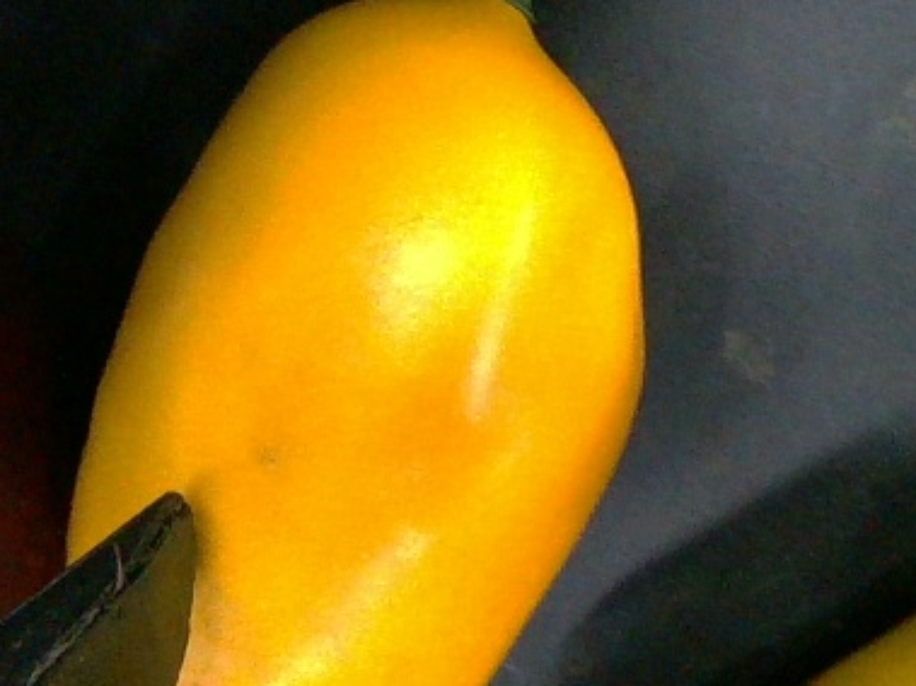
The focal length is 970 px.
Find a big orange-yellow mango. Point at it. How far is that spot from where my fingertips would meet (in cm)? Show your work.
Where the fingertips would meet: at (586, 536), depth ≈ 10.0 cm
Big orange-yellow mango: at (378, 358), depth ≈ 9.7 cm
Ahead = object depth − fingertip depth = 9.7 − 10.0 = -0.3 cm
Right of the fingertips ≈ -2.1 cm
Down from the fingertips ≈ -1.9 cm
Total distance = √(ahead² + right² + down²) = √((-0.3)² + (-2.1)² + (-1.9)²) = 2.8 cm
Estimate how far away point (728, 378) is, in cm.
13.4
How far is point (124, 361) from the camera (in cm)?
11.0
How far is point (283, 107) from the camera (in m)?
0.10
